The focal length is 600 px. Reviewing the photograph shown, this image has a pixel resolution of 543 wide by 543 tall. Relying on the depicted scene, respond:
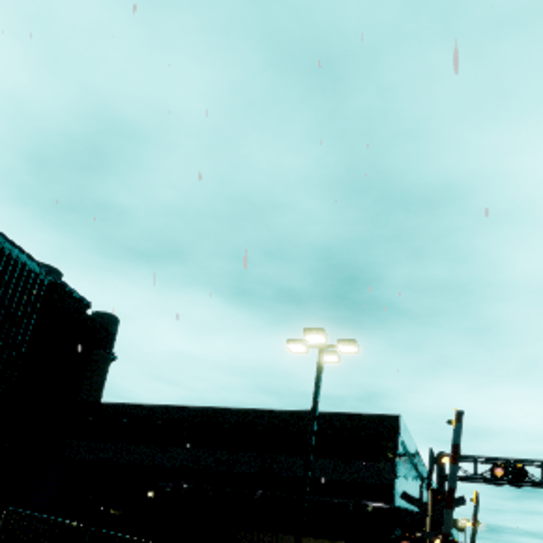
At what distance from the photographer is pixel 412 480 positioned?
1359 inches

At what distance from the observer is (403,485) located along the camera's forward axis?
103ft

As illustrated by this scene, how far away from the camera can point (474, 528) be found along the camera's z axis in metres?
26.1

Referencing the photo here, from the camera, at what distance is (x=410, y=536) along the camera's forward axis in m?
15.6
